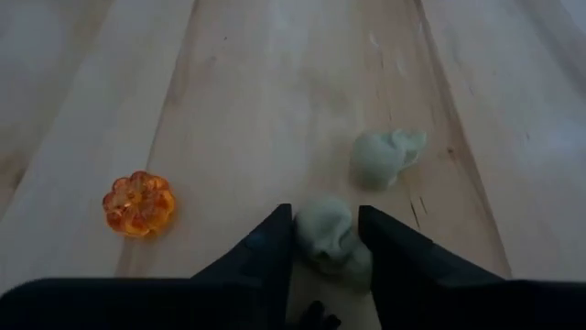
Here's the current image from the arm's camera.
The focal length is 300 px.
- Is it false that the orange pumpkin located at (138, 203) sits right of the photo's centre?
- Yes
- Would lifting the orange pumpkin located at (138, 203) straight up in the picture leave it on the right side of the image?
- No
